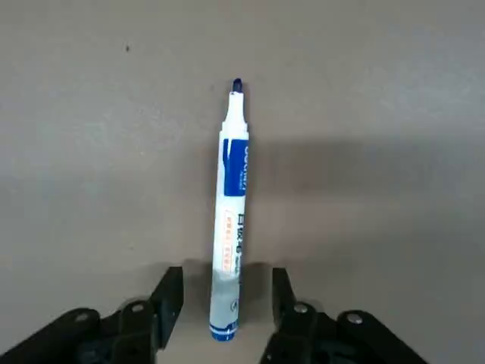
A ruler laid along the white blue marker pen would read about 14 centimetres.
